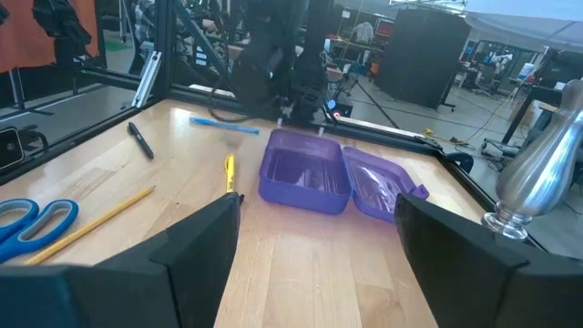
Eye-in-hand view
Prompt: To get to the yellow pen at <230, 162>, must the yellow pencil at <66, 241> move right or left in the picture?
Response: right

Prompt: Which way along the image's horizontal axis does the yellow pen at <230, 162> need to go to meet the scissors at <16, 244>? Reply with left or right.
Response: left

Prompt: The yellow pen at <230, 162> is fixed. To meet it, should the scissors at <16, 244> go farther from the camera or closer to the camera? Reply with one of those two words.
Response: farther

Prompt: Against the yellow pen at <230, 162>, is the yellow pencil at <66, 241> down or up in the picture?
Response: down

